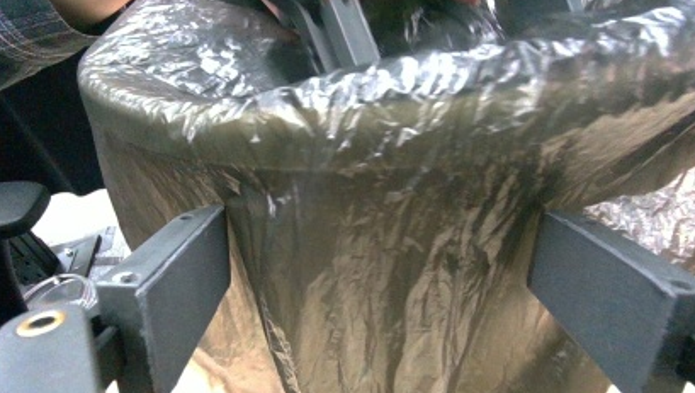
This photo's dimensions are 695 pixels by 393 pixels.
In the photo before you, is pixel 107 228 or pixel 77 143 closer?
pixel 77 143

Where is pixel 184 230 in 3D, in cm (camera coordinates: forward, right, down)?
(8.2, -3.6, 0.8)

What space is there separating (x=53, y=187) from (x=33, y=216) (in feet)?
3.569

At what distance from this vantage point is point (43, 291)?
1.157m

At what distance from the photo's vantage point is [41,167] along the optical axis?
1168 mm

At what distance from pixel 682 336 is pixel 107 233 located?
1.694m

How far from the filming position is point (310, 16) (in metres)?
0.115

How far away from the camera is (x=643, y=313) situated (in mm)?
68

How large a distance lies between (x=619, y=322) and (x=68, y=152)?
4.786ft

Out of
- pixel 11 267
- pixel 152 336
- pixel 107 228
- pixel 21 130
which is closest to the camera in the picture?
pixel 152 336

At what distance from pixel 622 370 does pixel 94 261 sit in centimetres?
158.2

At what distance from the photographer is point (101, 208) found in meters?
1.562

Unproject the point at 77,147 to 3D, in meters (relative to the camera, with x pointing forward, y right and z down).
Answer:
(1.163, -0.866, -0.158)

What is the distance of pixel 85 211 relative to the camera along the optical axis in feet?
5.113

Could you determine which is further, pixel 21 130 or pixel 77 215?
pixel 77 215

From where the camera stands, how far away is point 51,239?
1.439 metres

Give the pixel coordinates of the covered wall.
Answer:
[383,247]

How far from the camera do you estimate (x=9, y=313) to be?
443mm
